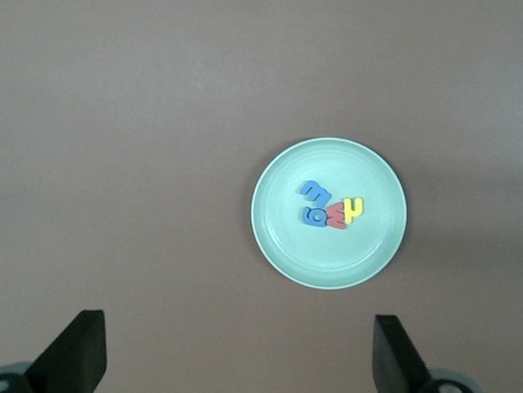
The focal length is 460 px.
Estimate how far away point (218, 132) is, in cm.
62.1
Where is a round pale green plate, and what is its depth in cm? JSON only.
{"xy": [319, 257], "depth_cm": 61.5}
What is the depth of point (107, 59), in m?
0.63
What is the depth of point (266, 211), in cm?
61.2
